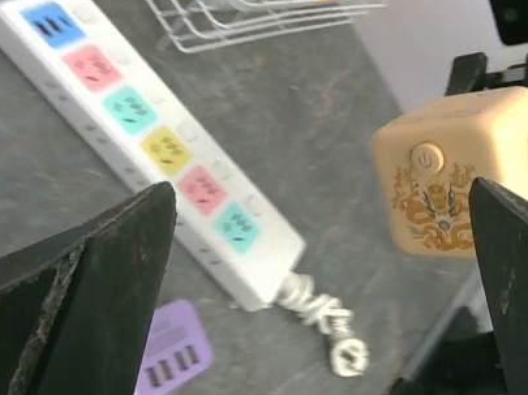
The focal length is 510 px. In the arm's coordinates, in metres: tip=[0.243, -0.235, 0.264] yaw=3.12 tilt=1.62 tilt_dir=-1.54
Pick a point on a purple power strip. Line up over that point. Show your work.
Purple power strip: pixel (179, 351)
Going straight down, the gripper lands at: (26, 392)
Error right in the picture ~ 0.073 m
Error up in the picture ~ 0.034 m
Picture right, in the arm's axes = (cos(yaw), sin(yaw)) = (cos(3.12), sin(3.12)) = (-1.000, 0.022)
Picture up, in the arm's axes = (-sin(yaw), cos(yaw)) = (-0.022, -1.000)
Move = error right * picture right + error up * picture up = 0.073 * (-1.000, 0.022) + 0.034 * (-0.022, -1.000) = (-0.074, -0.032) m
Goal = tip + move = (0.243, -0.235) + (-0.074, -0.032) = (0.169, -0.267) m
Length of the move = sqrt((-0.074)**2 + (-0.032)**2) = 0.081 m
Lined up before moving (within 0.02 m)? 0.081 >= 0.02, so no
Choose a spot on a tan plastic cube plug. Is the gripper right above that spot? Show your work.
Tan plastic cube plug: pixel (459, 138)
Going straight down, the gripper lands at: (26, 392)
Error right in the picture ~ 0.048 m
Error up in the picture ~ 0.038 m
Picture right, in the arm's axes = (cos(yaw), sin(yaw)) = (cos(3.12), sin(3.12)) = (-1.000, 0.022)
Picture up, in the arm's axes = (-sin(yaw), cos(yaw)) = (-0.022, -1.000)
Move = error right * picture right + error up * picture up = 0.048 * (-1.000, 0.022) + 0.038 * (-0.022, -1.000) = (-0.049, -0.037) m
Goal = tip + move = (0.243, -0.235) + (-0.049, -0.037) = (0.194, -0.272) m
Length of the move = sqrt((-0.049)**2 + (-0.037)**2) = 0.061 m
Lined up (within 0.02 m)? 0.061 >= 0.02, so no
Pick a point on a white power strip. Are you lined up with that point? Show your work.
White power strip: pixel (51, 30)
Going straight down, the gripper lands at: (26, 392)
Error right in the picture ~ -0.085 m, after correcting for the viewing angle (in raw pixels, the point is right of the landing spot)
Error up in the picture ~ 0.224 m
Picture right, in the arm's axes = (cos(yaw), sin(yaw)) = (cos(3.12), sin(3.12)) = (-1.000, 0.022)
Picture up, in the arm's axes = (-sin(yaw), cos(yaw)) = (-0.022, -1.000)
Move = error right * picture right + error up * picture up = -0.085 * (-1.000, 0.022) + 0.224 * (-0.022, -1.000) = (0.080, -0.226) m
Goal = tip + move = (0.243, -0.235) + (0.080, -0.226) = (0.323, -0.461) m
Length of the move = sqrt(0.080**2 + (-0.226)**2) = 0.240 m
Lined up (within 0.02 m)? 0.240 >= 0.02, so no
